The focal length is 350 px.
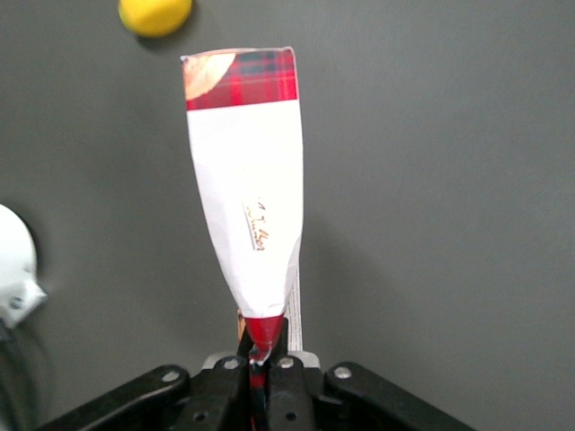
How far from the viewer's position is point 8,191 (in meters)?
0.437

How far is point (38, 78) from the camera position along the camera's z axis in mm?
415

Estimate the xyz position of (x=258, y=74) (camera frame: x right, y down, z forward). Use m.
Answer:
(-0.011, -0.052, 0.123)

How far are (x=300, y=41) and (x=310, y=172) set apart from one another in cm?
12.9

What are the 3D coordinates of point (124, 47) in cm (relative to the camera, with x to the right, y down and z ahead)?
(-18.5, -19.3, 38.6)

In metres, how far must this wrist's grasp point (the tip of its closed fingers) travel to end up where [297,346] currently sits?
0.210

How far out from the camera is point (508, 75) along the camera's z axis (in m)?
0.300

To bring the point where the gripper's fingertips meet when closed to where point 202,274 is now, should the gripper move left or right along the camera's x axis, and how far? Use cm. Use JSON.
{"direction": "left", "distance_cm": 8.3}

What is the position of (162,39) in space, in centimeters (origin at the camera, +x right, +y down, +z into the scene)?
(-13.9, -19.6, 37.6)

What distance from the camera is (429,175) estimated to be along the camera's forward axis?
32.0cm

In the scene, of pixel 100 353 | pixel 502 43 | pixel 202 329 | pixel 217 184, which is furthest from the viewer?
pixel 100 353

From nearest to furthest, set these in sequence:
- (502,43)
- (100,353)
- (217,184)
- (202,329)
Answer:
(217,184)
(502,43)
(202,329)
(100,353)

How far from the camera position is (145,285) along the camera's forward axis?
1.308 feet

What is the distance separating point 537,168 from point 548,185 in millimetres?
17

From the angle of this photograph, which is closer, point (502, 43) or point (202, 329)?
point (502, 43)

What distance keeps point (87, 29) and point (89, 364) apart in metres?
0.396

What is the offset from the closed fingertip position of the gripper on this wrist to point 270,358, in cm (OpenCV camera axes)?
(0.5, -0.3, -4.0)

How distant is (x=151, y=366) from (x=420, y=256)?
325mm

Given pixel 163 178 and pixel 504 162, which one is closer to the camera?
pixel 504 162

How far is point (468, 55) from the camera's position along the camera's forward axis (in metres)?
0.307

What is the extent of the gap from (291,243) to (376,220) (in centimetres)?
21.6

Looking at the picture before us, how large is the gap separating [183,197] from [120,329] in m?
0.179

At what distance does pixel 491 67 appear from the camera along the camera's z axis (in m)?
0.303

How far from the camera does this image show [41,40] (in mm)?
411

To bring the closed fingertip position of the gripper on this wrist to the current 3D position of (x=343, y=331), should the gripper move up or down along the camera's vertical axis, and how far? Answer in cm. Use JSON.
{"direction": "down", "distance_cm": 5.9}

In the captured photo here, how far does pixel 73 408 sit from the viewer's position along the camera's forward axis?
17.02 inches

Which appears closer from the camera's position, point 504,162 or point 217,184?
point 217,184
